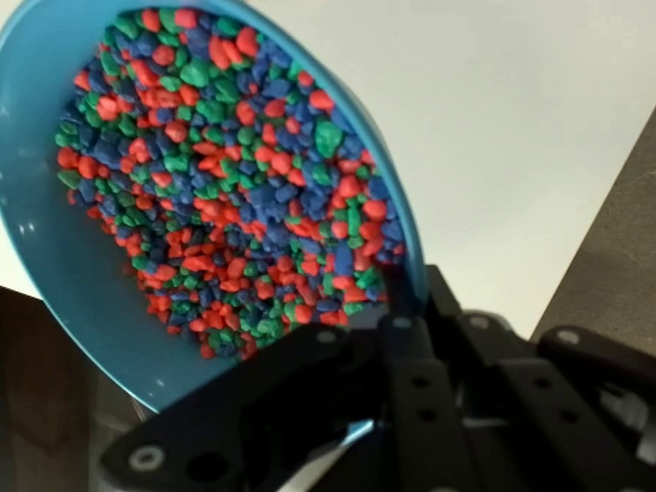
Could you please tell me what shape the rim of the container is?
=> Rounded, like an oval
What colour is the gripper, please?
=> Black
Let me know the depth of the blue bowl at (29, 127). A rough figure will do.
=> About 8 inches.
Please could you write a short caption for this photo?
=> Gripper at a bowl of colourful pebbles
